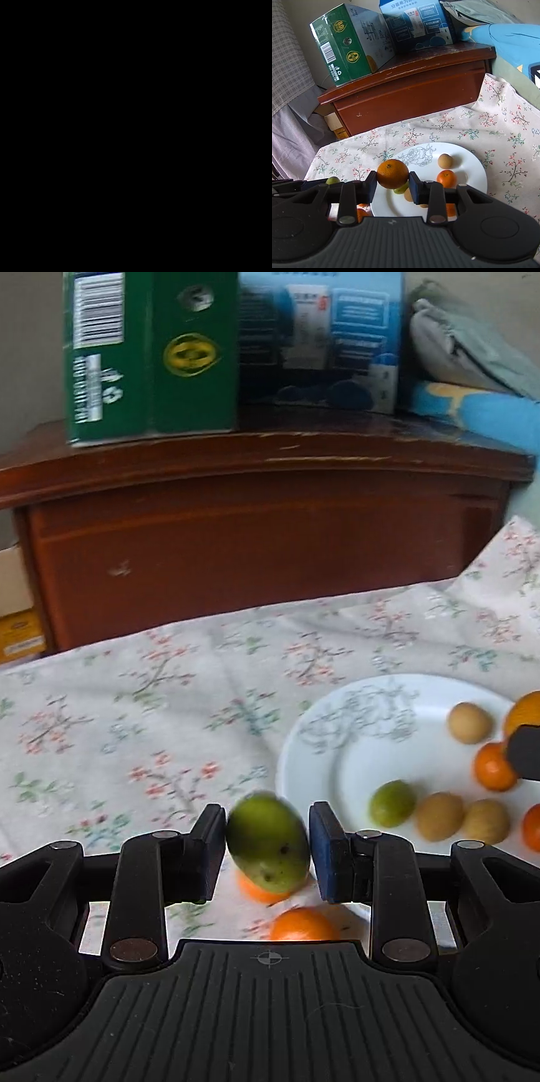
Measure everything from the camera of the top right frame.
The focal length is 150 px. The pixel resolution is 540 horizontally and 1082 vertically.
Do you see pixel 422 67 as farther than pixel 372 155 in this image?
No

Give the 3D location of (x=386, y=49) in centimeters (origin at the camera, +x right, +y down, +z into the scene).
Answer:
(-6.1, -29.4, 47.0)

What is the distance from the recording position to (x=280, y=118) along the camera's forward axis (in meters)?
0.463

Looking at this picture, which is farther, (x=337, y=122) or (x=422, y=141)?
(x=337, y=122)

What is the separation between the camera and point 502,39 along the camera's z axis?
23.6 cm

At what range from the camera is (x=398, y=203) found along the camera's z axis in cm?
24.2

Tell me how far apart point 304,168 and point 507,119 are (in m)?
0.778

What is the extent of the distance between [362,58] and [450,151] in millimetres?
284

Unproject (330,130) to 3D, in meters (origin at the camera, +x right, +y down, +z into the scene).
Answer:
(-0.331, -0.014, 0.617)

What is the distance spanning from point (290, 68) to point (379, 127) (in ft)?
1.546

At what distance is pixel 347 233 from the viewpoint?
0.147 ft

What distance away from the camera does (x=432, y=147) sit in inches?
12.56

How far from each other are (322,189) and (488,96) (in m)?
0.386

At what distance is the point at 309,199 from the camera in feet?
0.223

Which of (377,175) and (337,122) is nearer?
(377,175)

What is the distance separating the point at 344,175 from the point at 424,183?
0.982 feet

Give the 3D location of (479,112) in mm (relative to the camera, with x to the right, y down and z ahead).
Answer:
(191, -55, 362)

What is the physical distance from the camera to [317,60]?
0.659 meters

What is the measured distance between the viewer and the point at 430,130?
0.368 m

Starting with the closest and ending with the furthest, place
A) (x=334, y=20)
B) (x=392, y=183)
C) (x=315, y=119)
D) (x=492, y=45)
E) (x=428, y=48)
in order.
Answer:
(x=392, y=183) → (x=334, y=20) → (x=492, y=45) → (x=428, y=48) → (x=315, y=119)

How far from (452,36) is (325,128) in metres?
0.620

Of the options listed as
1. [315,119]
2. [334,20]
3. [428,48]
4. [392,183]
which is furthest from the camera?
[315,119]

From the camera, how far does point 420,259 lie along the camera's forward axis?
0.036 meters
